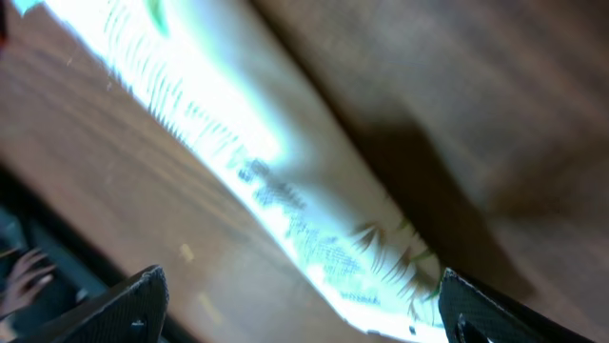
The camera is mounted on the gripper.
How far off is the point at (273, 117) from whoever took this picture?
Roughly 10.3 centimetres.
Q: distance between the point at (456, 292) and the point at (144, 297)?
Roughly 8.6 centimetres.
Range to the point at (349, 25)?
Roughly 9.9 centimetres.
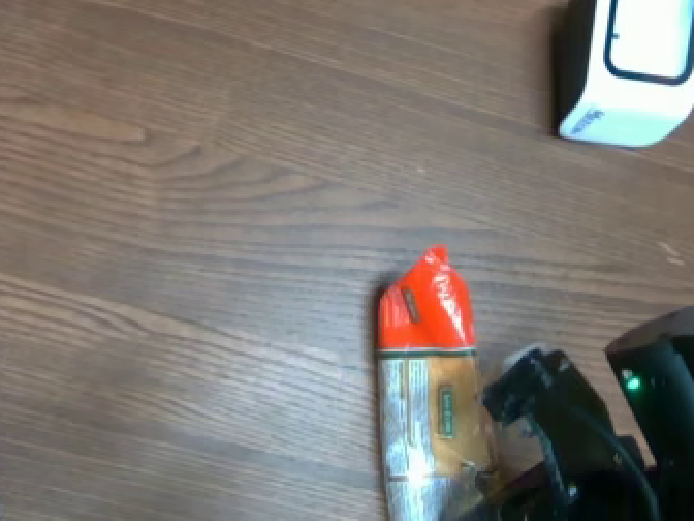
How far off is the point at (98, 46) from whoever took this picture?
Roughly 47.4 centimetres.
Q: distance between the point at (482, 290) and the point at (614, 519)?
Roughly 21.2 centimetres.
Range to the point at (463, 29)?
Roughly 53.8 centimetres.
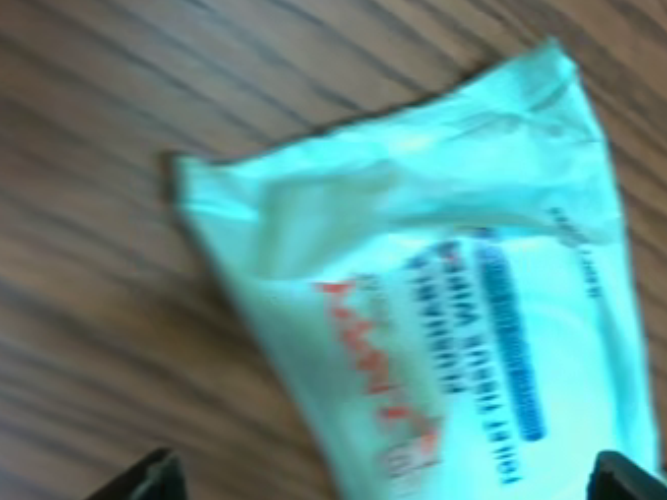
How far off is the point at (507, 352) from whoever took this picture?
Roughly 13.2 centimetres.
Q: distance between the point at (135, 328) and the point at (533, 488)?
Roughly 9.1 centimetres.
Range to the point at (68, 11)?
Roughly 11.1 centimetres.
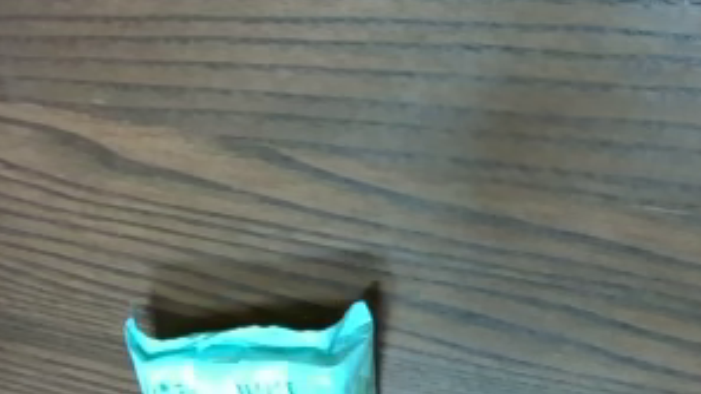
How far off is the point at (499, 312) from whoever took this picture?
Roughly 22.1 centimetres.
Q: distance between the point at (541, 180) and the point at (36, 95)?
Roughly 15.6 centimetres.
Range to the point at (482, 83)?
Roughly 20.9 centimetres.
